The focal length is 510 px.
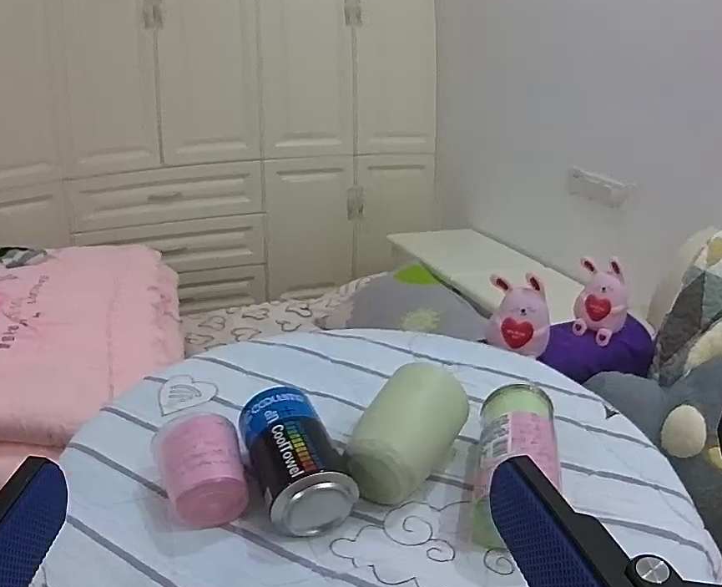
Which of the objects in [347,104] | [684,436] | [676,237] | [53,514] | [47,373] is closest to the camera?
[53,514]

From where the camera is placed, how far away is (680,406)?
2.598 feet

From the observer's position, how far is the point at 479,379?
1.831 feet

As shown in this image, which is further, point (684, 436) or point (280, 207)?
point (280, 207)

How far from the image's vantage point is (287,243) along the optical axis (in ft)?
7.188

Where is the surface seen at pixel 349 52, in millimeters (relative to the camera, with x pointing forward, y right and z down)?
(1998, -19, -1009)

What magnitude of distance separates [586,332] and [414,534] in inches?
30.20

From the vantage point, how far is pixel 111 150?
1.769 metres

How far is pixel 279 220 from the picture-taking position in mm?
2141

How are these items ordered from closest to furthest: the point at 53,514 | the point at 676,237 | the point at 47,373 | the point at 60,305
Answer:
the point at 53,514 < the point at 47,373 < the point at 60,305 < the point at 676,237

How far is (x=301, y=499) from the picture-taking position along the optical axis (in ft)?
1.059

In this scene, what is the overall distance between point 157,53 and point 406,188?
3.998 feet

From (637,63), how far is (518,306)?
2.948ft

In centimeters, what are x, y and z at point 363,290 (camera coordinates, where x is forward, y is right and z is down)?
(160.1, 0.8, -1.1)

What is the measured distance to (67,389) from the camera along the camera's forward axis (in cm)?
77.5

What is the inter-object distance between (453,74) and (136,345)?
68.21 inches

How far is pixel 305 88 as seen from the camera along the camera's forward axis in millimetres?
1986

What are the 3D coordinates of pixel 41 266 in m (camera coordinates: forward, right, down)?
(1.241, -0.886, -0.083)

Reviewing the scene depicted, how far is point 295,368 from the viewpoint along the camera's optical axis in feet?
1.853

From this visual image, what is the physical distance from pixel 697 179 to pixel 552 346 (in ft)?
2.152

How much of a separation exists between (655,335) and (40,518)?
1188mm

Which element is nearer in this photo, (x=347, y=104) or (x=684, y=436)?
(x=684, y=436)

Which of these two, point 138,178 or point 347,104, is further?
point 347,104
